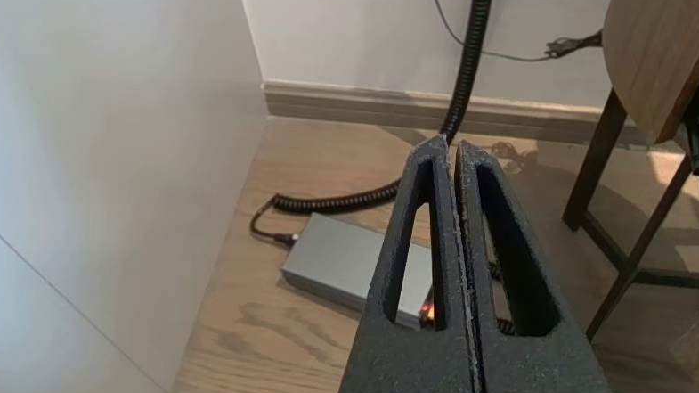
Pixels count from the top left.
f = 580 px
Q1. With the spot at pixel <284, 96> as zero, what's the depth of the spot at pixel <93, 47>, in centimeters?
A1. -47.9 cm

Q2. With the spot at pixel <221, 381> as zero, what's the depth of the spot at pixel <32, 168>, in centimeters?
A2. -31.1 cm

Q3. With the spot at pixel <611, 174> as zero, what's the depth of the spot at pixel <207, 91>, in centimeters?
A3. -16.0 cm

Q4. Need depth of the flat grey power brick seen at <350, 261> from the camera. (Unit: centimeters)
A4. 82.5 cm

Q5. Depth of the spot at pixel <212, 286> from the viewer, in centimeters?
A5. 89.4 cm

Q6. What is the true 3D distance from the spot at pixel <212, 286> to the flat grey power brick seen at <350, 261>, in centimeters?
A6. 22.1 cm

